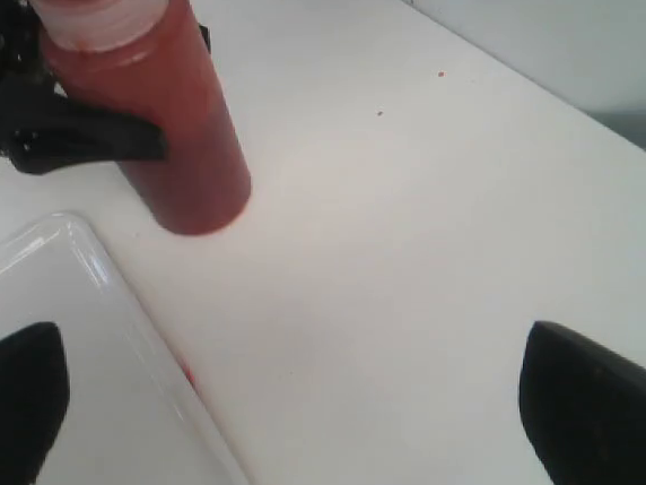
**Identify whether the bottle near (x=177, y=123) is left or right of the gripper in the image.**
Hmm, left.

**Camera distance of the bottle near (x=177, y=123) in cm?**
26.1 cm.

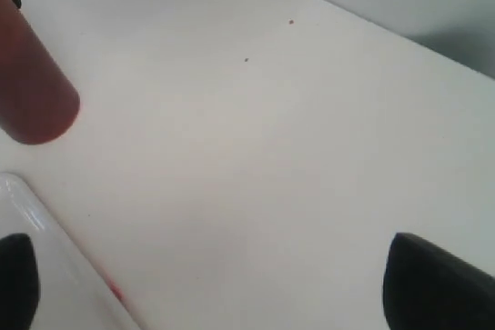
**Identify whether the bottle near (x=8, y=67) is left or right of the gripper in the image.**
Hmm, left.

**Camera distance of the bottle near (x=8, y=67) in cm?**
31.9 cm.

